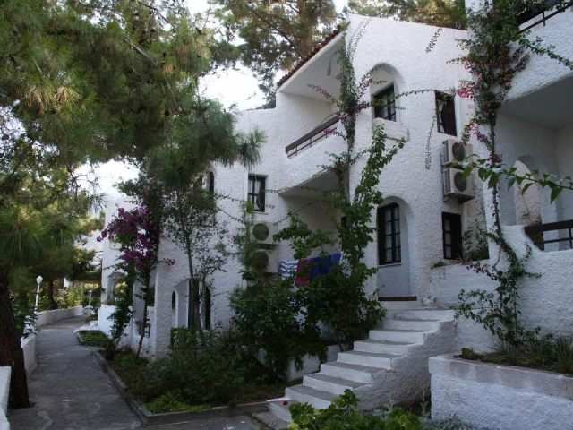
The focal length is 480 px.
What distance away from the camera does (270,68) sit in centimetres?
1794

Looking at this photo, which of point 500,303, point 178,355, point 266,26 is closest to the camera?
point 500,303

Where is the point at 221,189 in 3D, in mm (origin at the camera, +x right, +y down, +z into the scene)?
(-1660, -653, 12219)

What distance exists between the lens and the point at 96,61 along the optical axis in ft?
20.8

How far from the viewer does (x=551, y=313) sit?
6.41m

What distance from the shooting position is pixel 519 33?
7.32 meters

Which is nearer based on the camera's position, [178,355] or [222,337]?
[178,355]

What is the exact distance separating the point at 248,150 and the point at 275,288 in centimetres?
268

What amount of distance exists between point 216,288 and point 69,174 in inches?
242

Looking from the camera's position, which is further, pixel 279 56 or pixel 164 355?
pixel 279 56

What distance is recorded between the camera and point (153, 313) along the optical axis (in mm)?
11523

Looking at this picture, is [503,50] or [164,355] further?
[164,355]

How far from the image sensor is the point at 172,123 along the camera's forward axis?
299 inches

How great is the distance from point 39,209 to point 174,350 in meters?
4.00

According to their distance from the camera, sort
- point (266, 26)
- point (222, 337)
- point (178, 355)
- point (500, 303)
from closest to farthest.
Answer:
point (500, 303) → point (178, 355) → point (222, 337) → point (266, 26)

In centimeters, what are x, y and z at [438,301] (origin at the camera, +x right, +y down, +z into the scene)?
(286, 163, 900)

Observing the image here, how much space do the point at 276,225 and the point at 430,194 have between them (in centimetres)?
404

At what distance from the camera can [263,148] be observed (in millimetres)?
13031

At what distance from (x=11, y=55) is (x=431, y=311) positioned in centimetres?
706

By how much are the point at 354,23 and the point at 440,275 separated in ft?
18.6

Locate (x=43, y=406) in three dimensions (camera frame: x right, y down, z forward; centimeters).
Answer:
(-422, 332, 829)

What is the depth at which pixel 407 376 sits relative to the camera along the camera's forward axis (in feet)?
23.2

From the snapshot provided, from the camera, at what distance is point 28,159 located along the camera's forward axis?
5.85 meters
